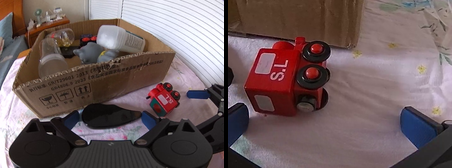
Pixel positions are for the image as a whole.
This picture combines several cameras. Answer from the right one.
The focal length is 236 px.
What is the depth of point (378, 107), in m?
0.155
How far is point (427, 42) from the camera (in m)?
0.201
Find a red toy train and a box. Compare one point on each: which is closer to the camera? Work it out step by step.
Red toy train: pixel (287, 79), depth ≈ 13.9 cm
Box: pixel (270, 1), depth ≈ 16.8 cm
Compare the depths: 13.9 < 16.8
Closer to the camera: red toy train
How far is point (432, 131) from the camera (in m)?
0.095
